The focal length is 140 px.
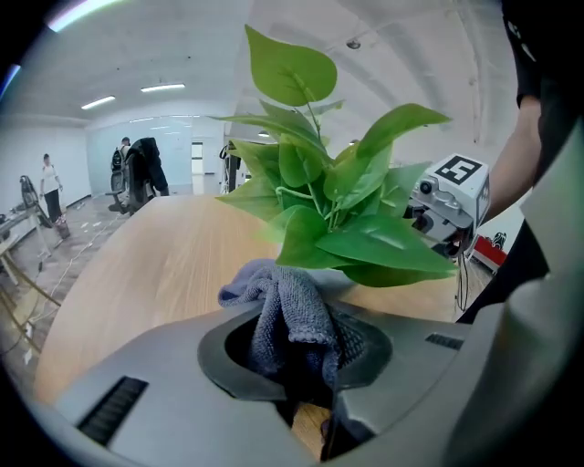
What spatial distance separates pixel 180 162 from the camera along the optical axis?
3.275 meters

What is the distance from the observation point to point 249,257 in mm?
272

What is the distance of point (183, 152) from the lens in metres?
3.232

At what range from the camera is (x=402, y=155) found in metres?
4.152

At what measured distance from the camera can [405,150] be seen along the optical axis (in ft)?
12.995

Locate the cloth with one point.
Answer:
(290,314)

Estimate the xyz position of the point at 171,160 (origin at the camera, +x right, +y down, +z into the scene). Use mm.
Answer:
(-3590, -2178, 3070)

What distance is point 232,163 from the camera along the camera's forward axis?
0.668 metres

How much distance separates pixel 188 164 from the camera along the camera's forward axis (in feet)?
11.341

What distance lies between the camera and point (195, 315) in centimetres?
14.6

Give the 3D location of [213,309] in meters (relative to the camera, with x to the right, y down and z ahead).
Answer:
(-0.105, 0.105, 0.160)
